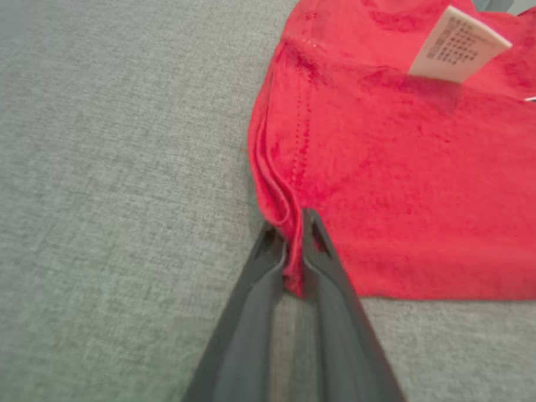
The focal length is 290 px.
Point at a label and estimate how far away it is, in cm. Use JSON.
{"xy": [462, 44], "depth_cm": 11.9}
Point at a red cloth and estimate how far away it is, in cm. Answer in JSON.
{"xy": [478, 189], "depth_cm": 11.2}
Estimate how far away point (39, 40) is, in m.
0.13
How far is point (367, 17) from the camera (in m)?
0.18
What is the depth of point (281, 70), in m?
0.13
